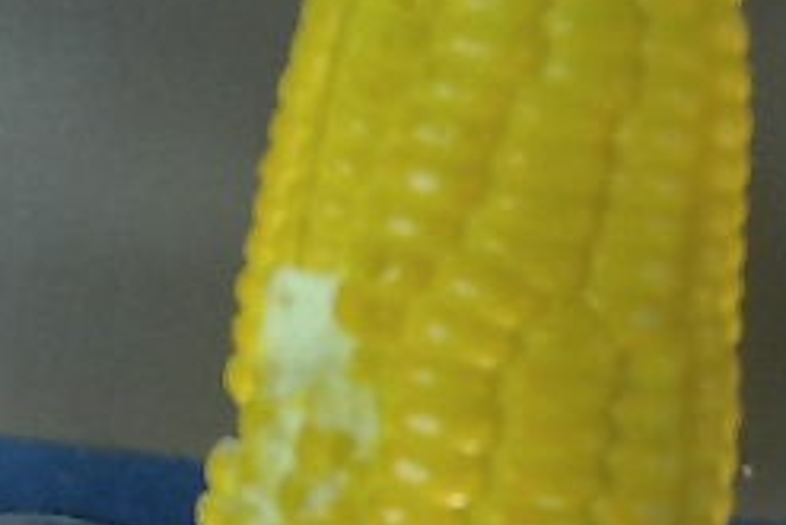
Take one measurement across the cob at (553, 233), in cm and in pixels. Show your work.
Actual size ≈ 4.2 cm
Endpoints: (249, 233), (743, 233)
Apparent size = 743 − 249 = 494 px
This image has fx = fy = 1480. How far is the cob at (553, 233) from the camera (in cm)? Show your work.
Depth = focal length × actual size ÷ apparent size = 1480 × 4.2 ÷ 494 = 12.6 cm
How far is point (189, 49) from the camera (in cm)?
16.2
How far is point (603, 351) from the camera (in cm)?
12.0
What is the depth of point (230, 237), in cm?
16.4
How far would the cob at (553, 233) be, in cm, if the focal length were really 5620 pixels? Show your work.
Depth = focal length × actual size ÷ apparent size = 5620 × 4.2 ÷ 494 = 47.8 cm
